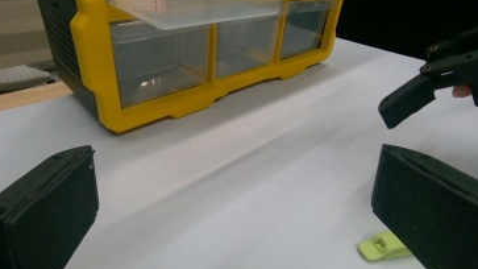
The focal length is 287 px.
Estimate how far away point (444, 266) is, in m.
0.067
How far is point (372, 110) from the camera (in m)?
0.354
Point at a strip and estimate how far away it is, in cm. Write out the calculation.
Pixel: (383, 245)
Endpoints: (381, 232), (385, 259)
Apparent size = sqrt((385 - 381)**2 + (259 - 232)**2) = 27 px
Physical size ~ 1.7 cm
Depth = focal length * physical size / apparent size = 287 * 1.7 / 27 = 18.1 cm
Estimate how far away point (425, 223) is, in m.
0.069
